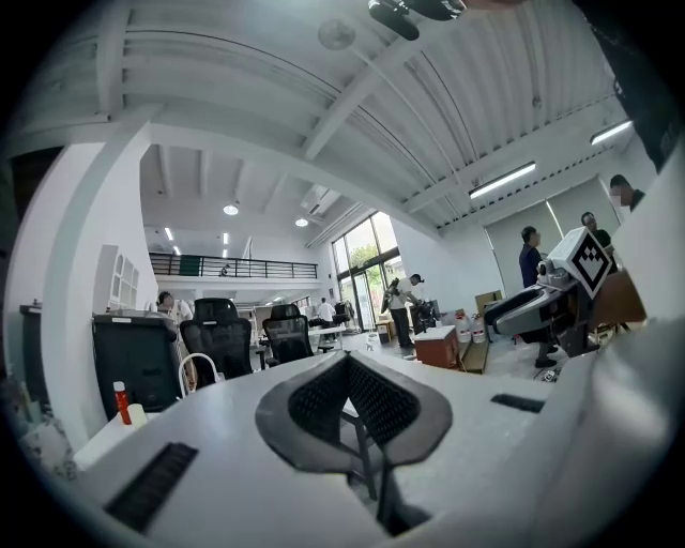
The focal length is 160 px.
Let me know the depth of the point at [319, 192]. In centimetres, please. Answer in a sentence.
The distance from the camera to the point at [319, 192] is 532.3 centimetres.
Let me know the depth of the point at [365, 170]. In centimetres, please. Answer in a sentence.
The distance from the camera to the point at [365, 170] is 187.8 centimetres.
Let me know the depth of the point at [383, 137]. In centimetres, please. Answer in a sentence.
The distance from the camera to the point at [383, 137] is 142.2 centimetres.
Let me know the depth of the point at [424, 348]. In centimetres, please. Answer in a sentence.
The distance from the camera to the point at [424, 348] is 179.0 centimetres.
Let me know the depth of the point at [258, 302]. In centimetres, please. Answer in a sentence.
The distance from the camera to the point at [258, 302] is 721.5 centimetres.
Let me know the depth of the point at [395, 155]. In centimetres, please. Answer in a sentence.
The distance from the camera to the point at [395, 155] is 167.8 centimetres.
